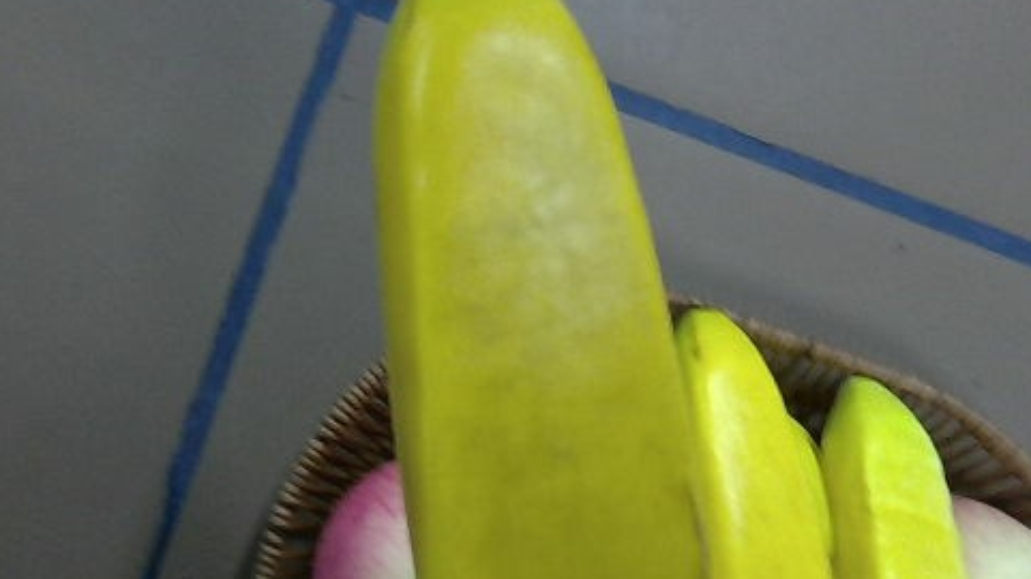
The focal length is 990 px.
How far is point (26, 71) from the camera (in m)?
0.366
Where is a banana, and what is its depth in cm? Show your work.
Location: (532, 372)
Endpoints: (392, 406), (678, 374)
Size in the image = √((678 - 392)² + (406 - 374)²) = 288 px
True size ≈ 3.6 cm
Depth = focal length × true size / size in the image = 990 × 3.6 / 288 = 12.4 cm
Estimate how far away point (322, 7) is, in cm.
38.2
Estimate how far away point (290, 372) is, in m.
0.373
